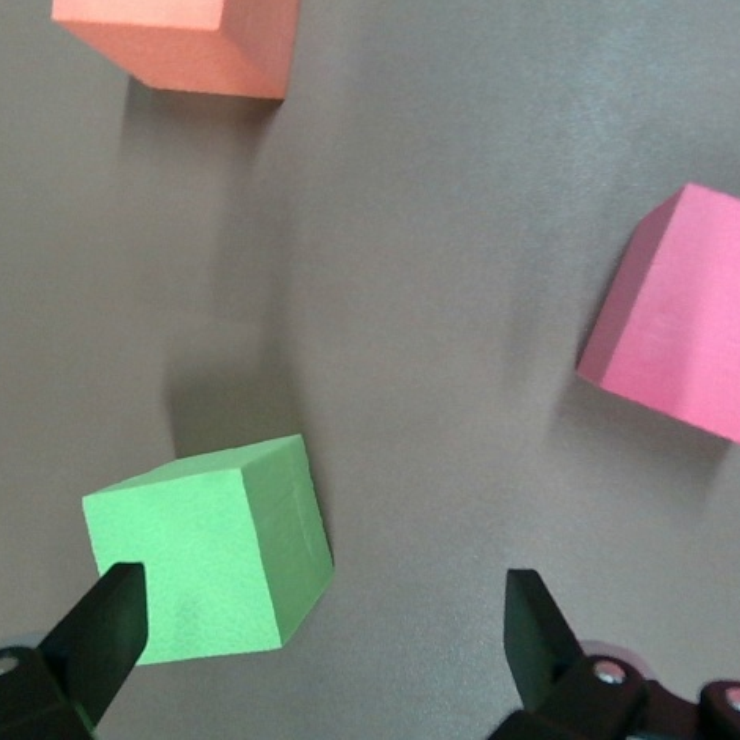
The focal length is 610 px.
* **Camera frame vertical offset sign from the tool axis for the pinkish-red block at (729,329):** Up
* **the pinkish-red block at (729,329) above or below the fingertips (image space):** Above
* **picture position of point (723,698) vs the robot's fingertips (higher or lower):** Lower
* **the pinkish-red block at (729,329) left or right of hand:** Right
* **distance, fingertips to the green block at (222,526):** 4.9 centimetres
